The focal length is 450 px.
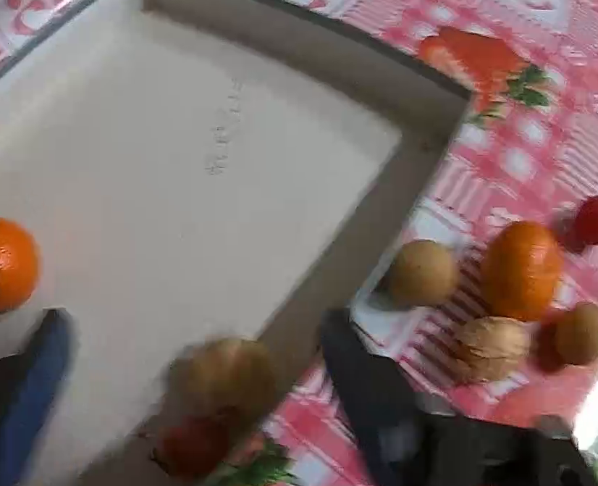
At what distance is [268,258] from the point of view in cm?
17.9

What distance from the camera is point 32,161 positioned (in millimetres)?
197

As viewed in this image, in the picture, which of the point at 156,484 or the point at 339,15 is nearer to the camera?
the point at 156,484

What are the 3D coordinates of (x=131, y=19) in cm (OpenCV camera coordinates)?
(-10.0, -14.0, 23.9)

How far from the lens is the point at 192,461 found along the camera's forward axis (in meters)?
0.130

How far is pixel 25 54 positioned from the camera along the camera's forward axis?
0.192 m

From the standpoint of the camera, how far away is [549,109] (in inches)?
8.54

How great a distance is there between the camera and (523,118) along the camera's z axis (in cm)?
21.4

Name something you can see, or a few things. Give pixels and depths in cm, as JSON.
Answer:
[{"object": "red fruit", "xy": [195, 444], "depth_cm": 13.2}, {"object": "brown round fruit", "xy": [229, 371], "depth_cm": 13.8}, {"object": "counter", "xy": [530, 13], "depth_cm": 25.1}]

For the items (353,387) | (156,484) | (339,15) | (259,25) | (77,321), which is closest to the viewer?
(353,387)

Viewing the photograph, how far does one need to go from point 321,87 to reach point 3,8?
0.662 ft

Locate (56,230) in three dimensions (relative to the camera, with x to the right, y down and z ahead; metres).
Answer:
(-0.110, -0.004, 0.181)

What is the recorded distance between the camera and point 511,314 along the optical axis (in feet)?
0.510

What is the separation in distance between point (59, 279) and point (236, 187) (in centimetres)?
8.8

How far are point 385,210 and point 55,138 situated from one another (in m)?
0.169

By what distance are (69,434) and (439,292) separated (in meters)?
0.151

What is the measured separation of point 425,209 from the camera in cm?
19.2

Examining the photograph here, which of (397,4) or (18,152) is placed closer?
(18,152)
